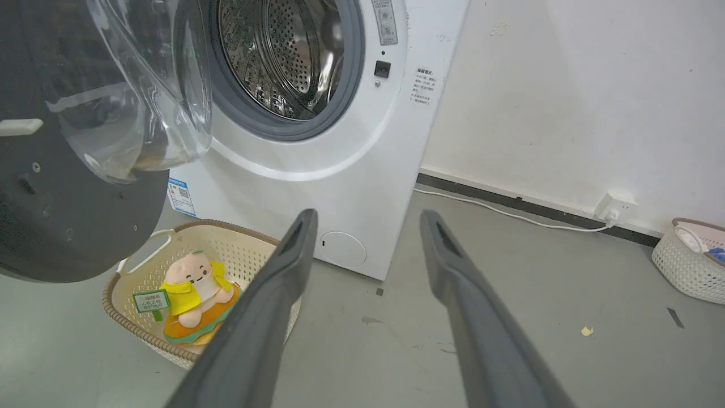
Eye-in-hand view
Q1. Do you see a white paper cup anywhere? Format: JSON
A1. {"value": false}

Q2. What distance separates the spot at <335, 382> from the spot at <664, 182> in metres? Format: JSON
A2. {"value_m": 1.131}

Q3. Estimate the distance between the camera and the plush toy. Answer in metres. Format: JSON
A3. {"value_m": 0.471}

